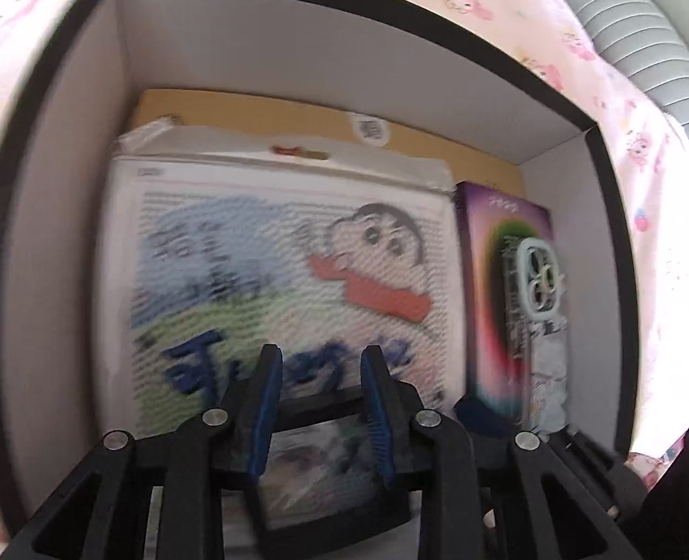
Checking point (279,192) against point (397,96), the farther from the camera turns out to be point (397,96).
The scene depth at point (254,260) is 14.2 cm.
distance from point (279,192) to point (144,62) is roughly 11.3 cm
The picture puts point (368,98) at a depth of 18.4 cm.
